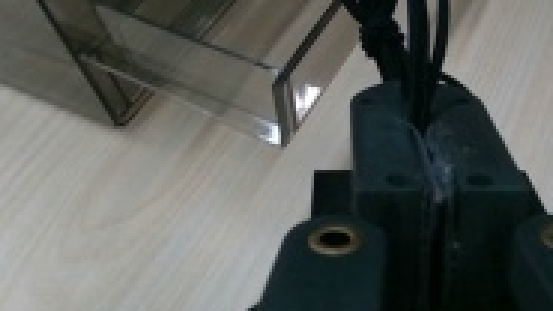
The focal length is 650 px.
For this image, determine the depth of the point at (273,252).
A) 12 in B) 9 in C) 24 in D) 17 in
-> B
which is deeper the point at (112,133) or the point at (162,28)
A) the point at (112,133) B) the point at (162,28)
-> A
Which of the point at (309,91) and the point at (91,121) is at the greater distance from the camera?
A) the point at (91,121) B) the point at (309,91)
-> A
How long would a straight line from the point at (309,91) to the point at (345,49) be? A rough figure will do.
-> 1 in
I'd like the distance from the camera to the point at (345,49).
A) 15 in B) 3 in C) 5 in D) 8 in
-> D
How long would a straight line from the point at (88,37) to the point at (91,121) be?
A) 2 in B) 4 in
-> A
